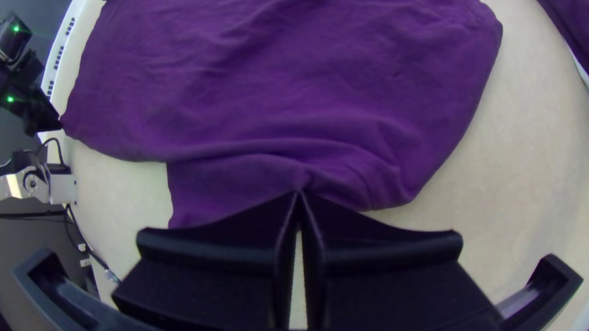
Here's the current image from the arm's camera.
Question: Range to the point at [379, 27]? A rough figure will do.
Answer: Its depth is about 14 cm.

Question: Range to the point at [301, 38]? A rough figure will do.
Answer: Its depth is about 15 cm.

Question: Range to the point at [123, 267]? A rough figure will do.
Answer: Its depth is about 24 cm.

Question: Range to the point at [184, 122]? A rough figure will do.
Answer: Its depth is about 17 cm.

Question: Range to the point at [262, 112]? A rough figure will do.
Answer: Its depth is about 16 cm.

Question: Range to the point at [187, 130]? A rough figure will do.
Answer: Its depth is about 17 cm.

